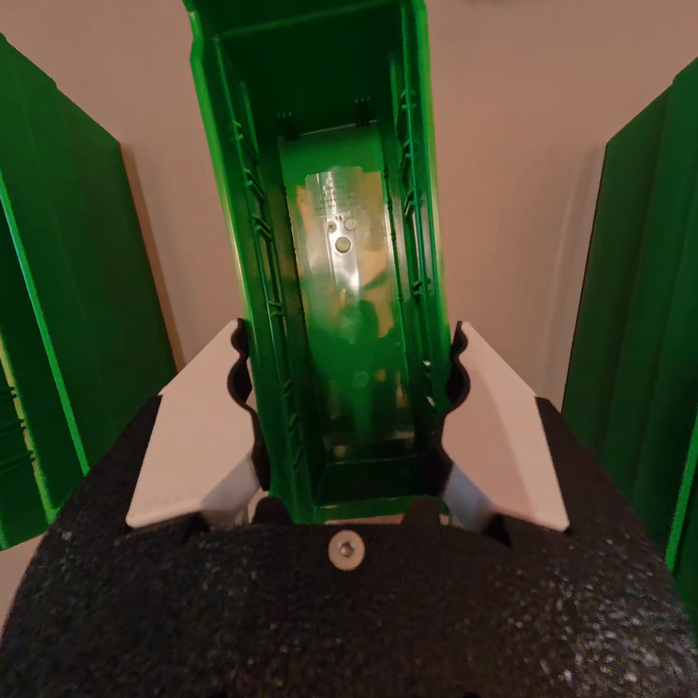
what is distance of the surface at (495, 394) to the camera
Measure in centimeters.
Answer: ~8.8 cm
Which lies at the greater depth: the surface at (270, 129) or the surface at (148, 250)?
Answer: the surface at (148, 250)
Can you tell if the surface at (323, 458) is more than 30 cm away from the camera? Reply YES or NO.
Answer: NO
